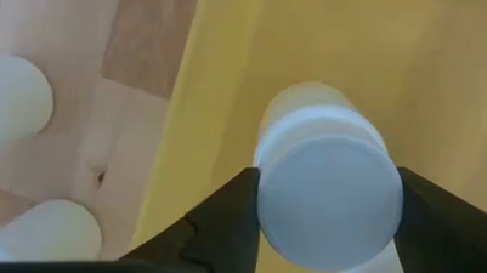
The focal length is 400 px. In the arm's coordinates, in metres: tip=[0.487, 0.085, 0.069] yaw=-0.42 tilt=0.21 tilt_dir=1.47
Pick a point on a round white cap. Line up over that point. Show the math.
Round white cap: pixel (330, 186)
Where the gripper would land: (327, 183)
Gap right in the picture ≈ 0.000 m
Gap up in the picture ≈ 0.004 m
Picture right, in the arm's axes = (cos(yaw), sin(yaw)) = (cos(-0.42), sin(-0.42)) = (0.913, -0.408)
Picture up, in the arm's axes = (-sin(yaw), cos(yaw)) = (0.408, 0.913)
Move = gap right × picture right + gap up × picture up = 0.000 × (0.913, -0.408) + 0.004 × (0.408, 0.913) = (0.002, 0.004) m
New position = tip + move = (0.487, 0.085) + (0.002, 0.004) = (0.489, 0.089) m
Distance to move = √(0.002² + 0.004²) = 0.004 m
Already lined up (within 0.02 m)? 0.004 < 0.02, so yes
